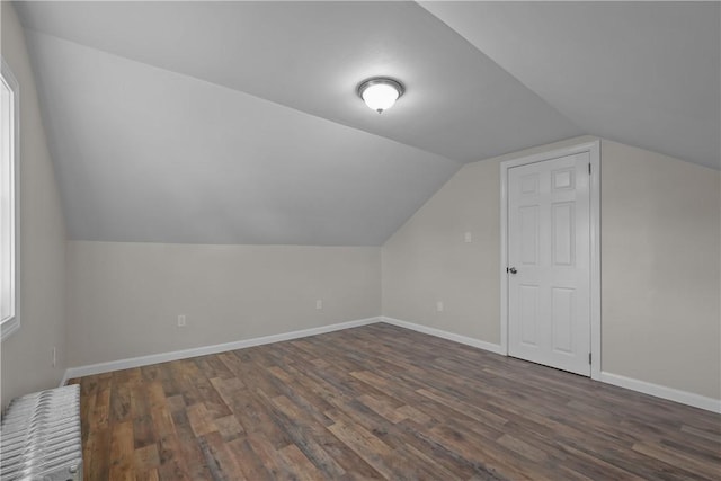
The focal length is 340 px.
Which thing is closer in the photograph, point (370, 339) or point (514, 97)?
point (514, 97)

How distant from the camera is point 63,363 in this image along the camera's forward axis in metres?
2.86

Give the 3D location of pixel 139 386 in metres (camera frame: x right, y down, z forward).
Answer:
(-1.85, 1.22, 2.83)

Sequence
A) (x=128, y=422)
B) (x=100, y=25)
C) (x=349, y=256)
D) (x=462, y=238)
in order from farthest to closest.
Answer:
(x=349, y=256) > (x=462, y=238) > (x=128, y=422) > (x=100, y=25)

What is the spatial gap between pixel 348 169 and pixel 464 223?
161 cm

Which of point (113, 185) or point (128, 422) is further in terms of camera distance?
point (113, 185)

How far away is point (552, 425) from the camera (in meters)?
2.24

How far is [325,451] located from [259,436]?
1.45 ft

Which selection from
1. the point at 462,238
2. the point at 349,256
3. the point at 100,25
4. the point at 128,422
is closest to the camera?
the point at 100,25

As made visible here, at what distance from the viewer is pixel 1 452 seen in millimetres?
1263

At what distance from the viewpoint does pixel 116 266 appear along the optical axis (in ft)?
10.7

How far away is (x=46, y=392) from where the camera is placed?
1.76 m

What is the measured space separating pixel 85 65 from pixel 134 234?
171 cm

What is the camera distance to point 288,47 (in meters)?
1.85

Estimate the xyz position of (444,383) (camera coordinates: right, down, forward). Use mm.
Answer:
(723, 1233, 2920)

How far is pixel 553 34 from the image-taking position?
140cm

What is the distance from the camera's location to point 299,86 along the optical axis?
90.3 inches

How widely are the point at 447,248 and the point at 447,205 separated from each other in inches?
21.8

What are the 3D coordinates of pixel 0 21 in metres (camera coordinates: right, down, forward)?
(-1.58, -0.96, 1.49)

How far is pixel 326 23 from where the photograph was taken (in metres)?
1.65

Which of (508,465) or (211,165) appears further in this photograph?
(211,165)

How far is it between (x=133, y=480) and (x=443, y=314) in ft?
11.5

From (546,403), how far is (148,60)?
11.7 feet
